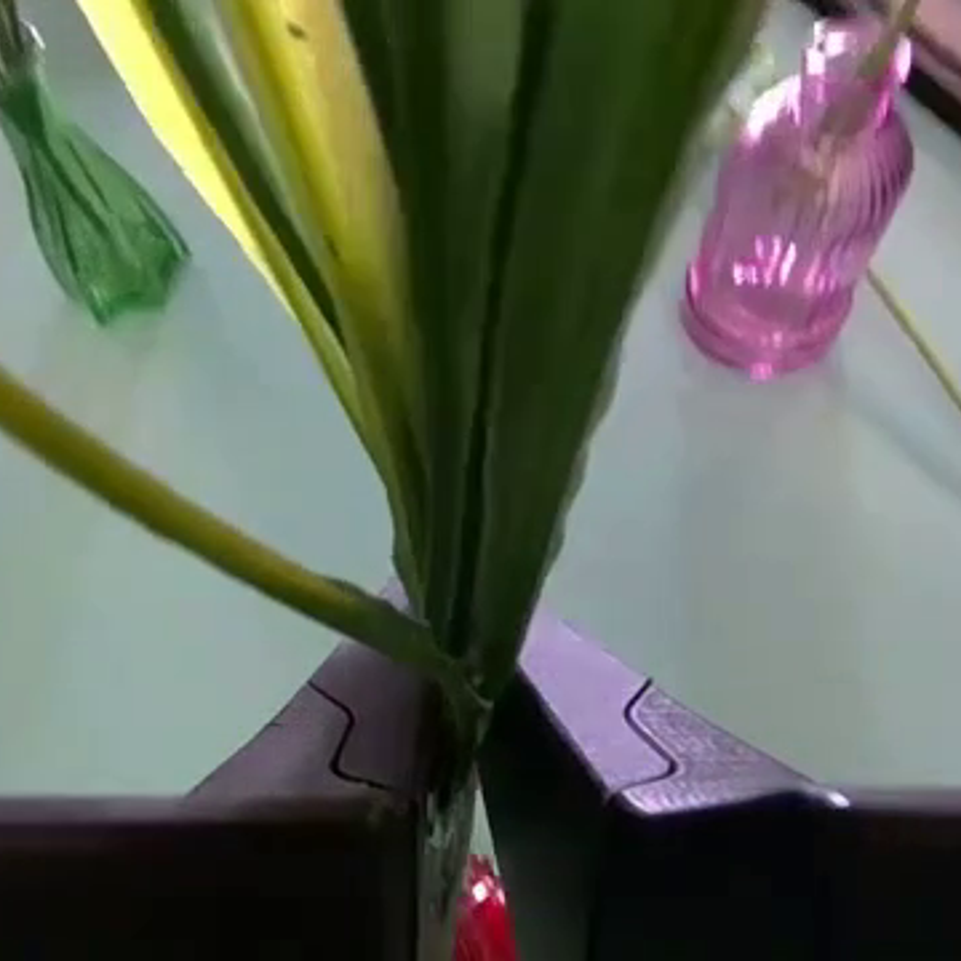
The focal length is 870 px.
Query: Suppose the picture is shown in a mirror. Does the pink vase then appear on the left? Format: JSON
Result: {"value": "yes"}
Query: Does the pink vase appear somewhere other than right of the photo's centre? Format: JSON
Result: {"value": "no"}
